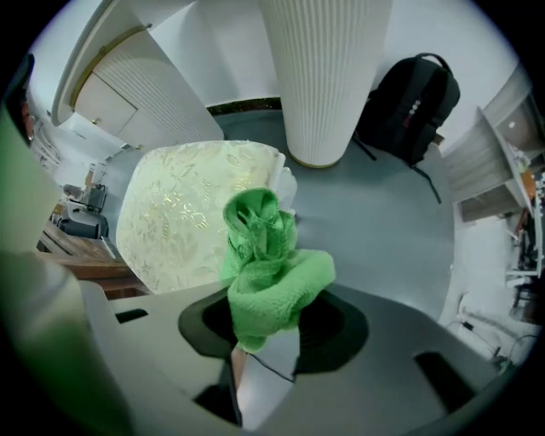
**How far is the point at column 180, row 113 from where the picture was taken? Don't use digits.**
Thirty-eight centimetres

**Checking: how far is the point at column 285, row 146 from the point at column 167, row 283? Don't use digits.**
Sixty-nine centimetres

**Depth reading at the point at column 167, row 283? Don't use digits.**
Thirteen centimetres

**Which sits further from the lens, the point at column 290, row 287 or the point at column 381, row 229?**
The point at column 381, row 229

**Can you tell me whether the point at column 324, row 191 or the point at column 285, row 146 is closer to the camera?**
The point at column 324, row 191

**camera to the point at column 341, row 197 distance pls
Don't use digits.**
Fifty-one centimetres

